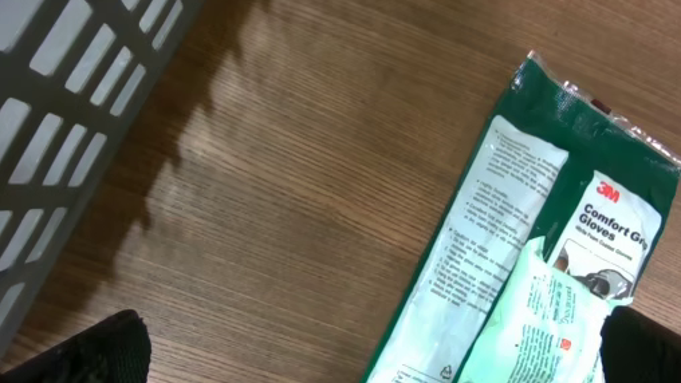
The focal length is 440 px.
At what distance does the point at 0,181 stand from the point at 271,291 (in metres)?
0.14

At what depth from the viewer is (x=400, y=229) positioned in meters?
0.26

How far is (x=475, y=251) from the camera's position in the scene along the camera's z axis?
0.816ft

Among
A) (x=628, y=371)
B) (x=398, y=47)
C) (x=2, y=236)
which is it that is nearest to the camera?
(x=628, y=371)

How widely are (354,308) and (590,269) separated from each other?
0.477ft

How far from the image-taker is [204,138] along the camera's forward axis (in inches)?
10.24

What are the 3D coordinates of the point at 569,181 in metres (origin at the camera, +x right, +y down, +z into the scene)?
(0.141, -0.006, 0.257)

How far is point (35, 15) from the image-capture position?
0.13 meters

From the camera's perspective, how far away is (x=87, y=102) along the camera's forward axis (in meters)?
0.18

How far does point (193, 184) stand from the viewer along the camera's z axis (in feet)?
0.85

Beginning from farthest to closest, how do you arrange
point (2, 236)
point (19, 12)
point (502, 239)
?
point (502, 239) > point (2, 236) > point (19, 12)

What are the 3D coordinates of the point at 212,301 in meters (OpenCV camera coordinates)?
(-0.072, 0.062, 0.254)

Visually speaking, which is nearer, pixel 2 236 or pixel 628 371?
pixel 628 371

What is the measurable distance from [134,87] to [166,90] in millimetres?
50

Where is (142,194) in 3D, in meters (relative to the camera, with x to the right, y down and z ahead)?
(-0.111, 0.002, 0.256)

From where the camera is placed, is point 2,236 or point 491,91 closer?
point 2,236

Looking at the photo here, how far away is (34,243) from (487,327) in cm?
22.7

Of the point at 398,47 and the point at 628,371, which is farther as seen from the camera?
the point at 398,47

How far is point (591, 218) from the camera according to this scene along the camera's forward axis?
0.839 ft

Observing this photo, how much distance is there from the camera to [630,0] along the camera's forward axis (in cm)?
28.3

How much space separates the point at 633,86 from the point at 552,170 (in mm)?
94

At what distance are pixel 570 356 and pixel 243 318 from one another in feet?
0.63

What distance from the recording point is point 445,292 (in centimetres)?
24.5
